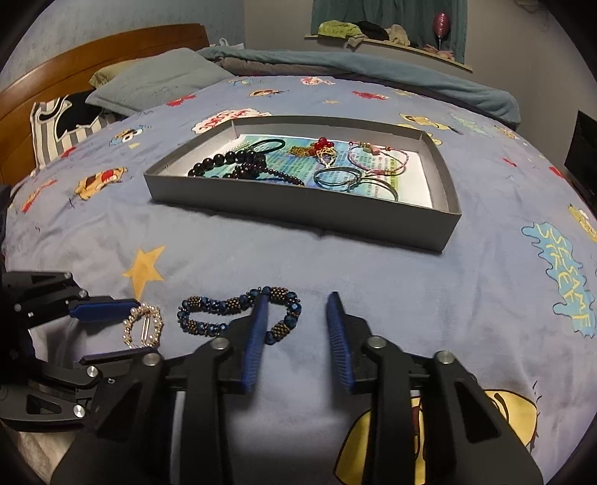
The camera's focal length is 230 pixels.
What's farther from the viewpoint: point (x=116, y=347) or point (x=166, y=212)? Point (x=166, y=212) is further.
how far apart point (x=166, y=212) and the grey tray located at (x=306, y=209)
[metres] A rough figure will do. About 0.14 m, straight-line.
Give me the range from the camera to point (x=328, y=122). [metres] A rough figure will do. Depth: 0.28 m.
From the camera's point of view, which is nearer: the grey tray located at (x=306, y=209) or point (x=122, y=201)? The grey tray located at (x=306, y=209) is in front.
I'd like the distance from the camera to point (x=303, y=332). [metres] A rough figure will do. Close to 0.11 m.
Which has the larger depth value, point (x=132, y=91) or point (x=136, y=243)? Point (x=132, y=91), it's more distant.
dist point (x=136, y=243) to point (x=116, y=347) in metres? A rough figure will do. About 0.10 m, straight-line.
